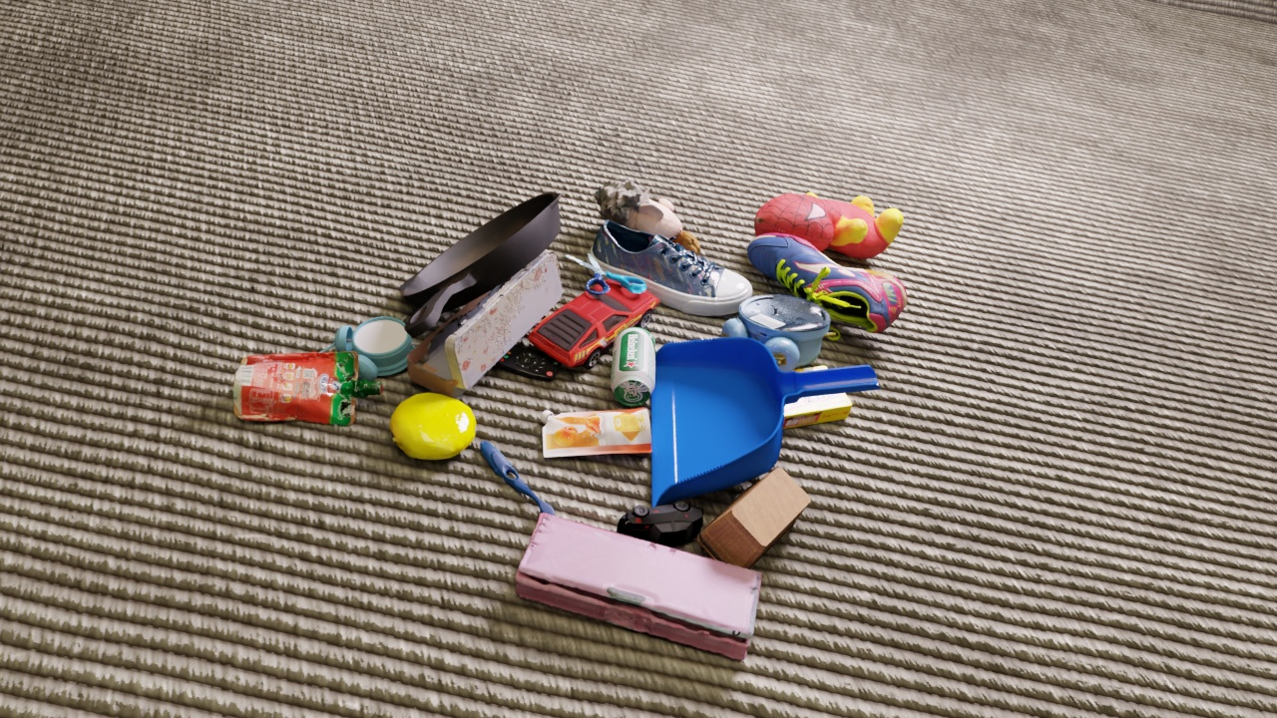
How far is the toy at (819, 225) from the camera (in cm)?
135.2
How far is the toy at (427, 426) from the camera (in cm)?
100.5
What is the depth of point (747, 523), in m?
0.914
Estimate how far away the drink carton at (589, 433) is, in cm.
103.9
